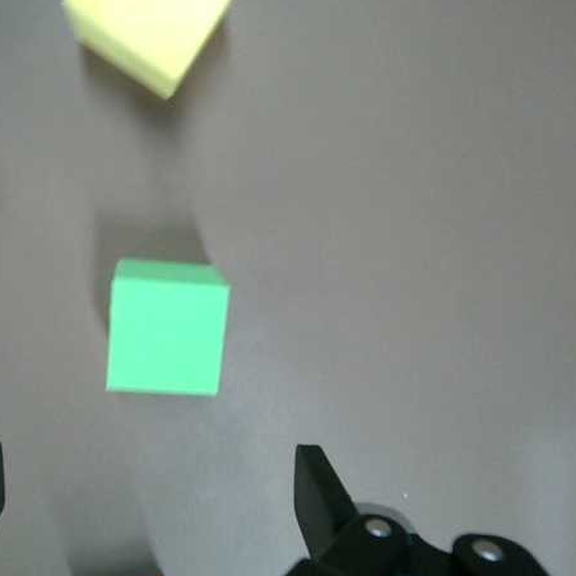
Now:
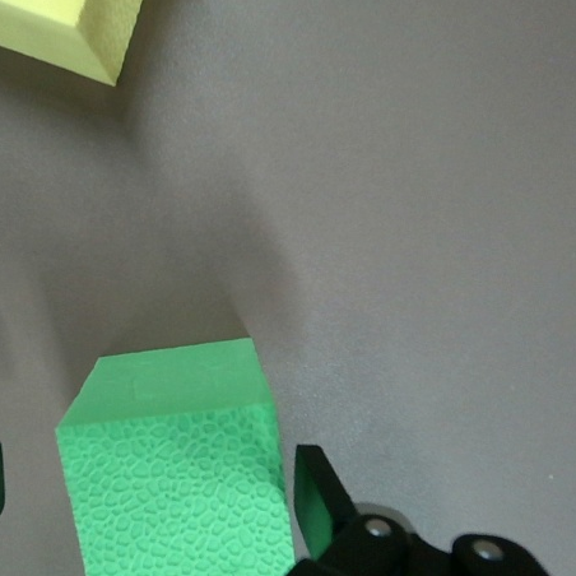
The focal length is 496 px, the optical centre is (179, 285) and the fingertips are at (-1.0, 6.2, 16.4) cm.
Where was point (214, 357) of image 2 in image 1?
[192, 269]
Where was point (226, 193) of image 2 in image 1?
[219, 178]
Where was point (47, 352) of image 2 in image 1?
[86, 248]
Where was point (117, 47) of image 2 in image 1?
[179, 81]
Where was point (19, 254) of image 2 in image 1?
[83, 185]
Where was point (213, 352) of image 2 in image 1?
[191, 268]
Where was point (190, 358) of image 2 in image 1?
[178, 267]
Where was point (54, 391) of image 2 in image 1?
[83, 273]
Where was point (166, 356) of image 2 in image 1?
[164, 262]
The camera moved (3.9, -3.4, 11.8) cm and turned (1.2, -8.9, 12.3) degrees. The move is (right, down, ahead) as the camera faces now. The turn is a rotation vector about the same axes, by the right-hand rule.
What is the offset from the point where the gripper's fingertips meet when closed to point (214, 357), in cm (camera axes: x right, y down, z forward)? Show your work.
Match in image 1: (192, 269)
Lens distortion: small
Corrected for the turn = (192, 269) rotated by (-1.2, 8.9, -12.3) degrees = (267, 268)
Disparity in y = 268 - 357 = -89 px
Pixels from centre = 268 - 285 = -17 px
Depth = (focal length × move down - pixels from centre × move ahead) / disparity = (496 × (-3.4) - (-17) × 11.8) / (-89) = (-1686.4 - (-200.6)) / (-89) = -1485.8 / (-89) = 16.7 cm
Right of the camera = (x - centre x) × depth / focal length = (214 - 179) × 16.7 / 496 = 1.2 cm
Down from the camera = (y - centre y) × depth / focal length = (357 - 285) × 16.7 / 496 = 2.4 cm
From the fingertips = (right, down, depth) - fingertips = (1.2, 2.4, 16.7) - (-1.0, 6.2, 16.4) = (2.2, -3.8, 0.3) cm
Between the fingers? no
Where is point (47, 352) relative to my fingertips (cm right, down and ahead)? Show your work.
Match in image 1: (86, 248)
Lens distortion: small
Corrected for the turn = (86, 248) rotated by (-1.2, 8.9, -12.3) degrees = (159, 271)
Disparity in x = 159 - 47 = 112 px
Pixels from centre = 159 - 179 = -20 px
Depth = (focal length × move right - pixels from centre × move ahead) / disparity = (496 × 3.9 - (-20) × 11.8) / 112 = (1934.4 - (-236)) / 112 = 2170.4 / 112 = 19.4 cm
Right of the camera = (x - centre x) × depth / focal length = (47 - 179) × 19.4 / 496 = -5.2 cm
Down from the camera = (y - centre y) × depth / focal length = (352 - 285) × 19.4 / 496 = 2.6 cm
From the fingertips = (right, down, depth) - fingertips = (-5.2, 2.6, 19.4) - (-1.0, 6.2, 16.4) = (-4.2, -3.6, 3.0) cm
Between the fingers? no
